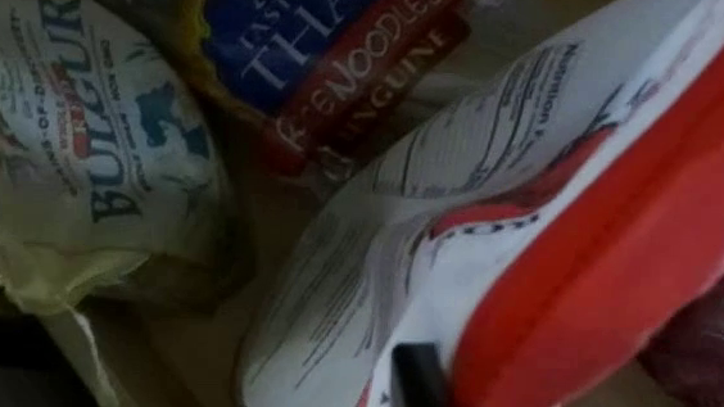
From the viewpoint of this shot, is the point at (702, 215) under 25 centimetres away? yes
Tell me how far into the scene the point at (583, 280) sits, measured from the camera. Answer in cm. Depth: 13.3 centimetres.
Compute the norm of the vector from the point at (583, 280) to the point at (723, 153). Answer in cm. approx 2.4 centimetres
